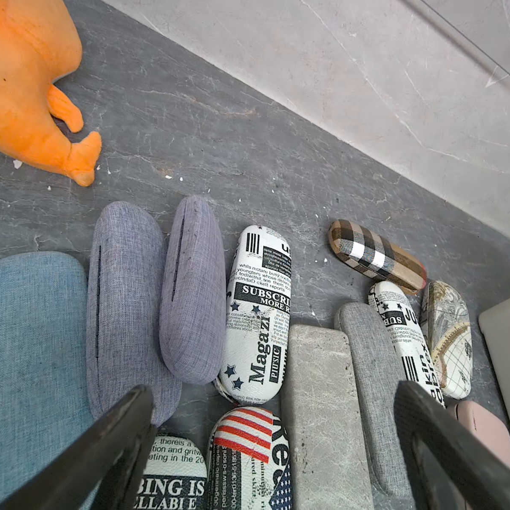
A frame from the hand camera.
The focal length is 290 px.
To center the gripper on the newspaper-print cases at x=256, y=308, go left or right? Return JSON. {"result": "left"}
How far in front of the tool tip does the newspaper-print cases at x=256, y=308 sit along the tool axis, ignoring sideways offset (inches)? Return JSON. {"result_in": 5.6}
